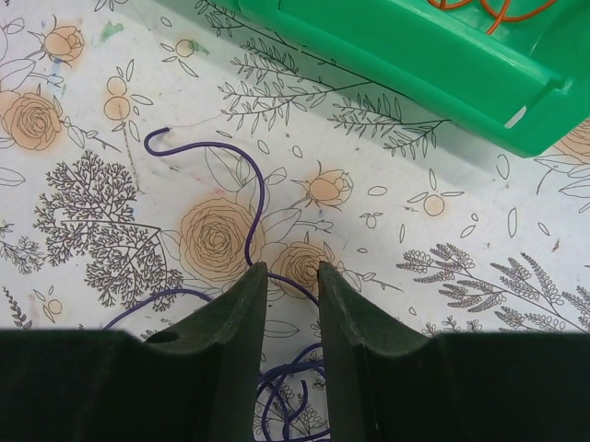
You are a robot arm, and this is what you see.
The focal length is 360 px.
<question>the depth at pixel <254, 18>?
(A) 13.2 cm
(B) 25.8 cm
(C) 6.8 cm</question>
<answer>A</answer>
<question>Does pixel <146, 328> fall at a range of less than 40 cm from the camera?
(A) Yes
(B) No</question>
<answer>A</answer>
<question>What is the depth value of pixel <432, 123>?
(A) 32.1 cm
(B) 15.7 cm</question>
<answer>B</answer>
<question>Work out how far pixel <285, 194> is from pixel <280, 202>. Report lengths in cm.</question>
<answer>0.4 cm</answer>
